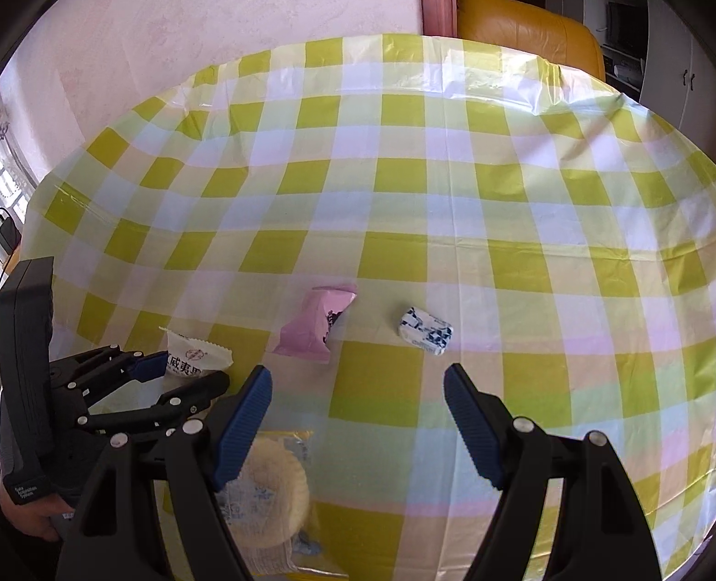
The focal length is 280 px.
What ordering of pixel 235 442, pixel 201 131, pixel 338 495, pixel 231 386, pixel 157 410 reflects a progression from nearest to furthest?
1. pixel 235 442
2. pixel 157 410
3. pixel 338 495
4. pixel 231 386
5. pixel 201 131

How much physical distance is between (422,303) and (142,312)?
0.278m

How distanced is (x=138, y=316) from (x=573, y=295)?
1.378ft

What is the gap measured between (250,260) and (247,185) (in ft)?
0.422

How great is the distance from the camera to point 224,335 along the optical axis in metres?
0.210

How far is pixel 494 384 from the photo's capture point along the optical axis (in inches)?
6.48

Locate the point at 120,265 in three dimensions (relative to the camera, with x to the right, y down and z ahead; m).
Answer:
(-0.298, -0.034, 0.263)

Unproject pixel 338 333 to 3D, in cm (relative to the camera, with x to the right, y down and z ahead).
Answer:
(-1.4, 3.1, 20.1)

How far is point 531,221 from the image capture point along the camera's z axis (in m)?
0.239

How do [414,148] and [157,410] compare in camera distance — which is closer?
[157,410]

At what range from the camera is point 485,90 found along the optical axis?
11.26 inches

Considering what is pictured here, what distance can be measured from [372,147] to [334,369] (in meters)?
0.259

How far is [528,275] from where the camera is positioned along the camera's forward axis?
0.210 m

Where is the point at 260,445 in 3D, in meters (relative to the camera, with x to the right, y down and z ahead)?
(-0.050, 0.078, 0.121)

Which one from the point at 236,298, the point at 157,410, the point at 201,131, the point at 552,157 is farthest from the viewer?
the point at 201,131

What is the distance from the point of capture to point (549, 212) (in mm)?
238

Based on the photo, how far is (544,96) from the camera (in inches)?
10.50

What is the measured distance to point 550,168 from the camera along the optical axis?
255mm

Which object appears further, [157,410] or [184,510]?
[157,410]

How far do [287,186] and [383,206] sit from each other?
120 millimetres

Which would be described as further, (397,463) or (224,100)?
(224,100)

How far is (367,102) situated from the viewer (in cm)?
31.7
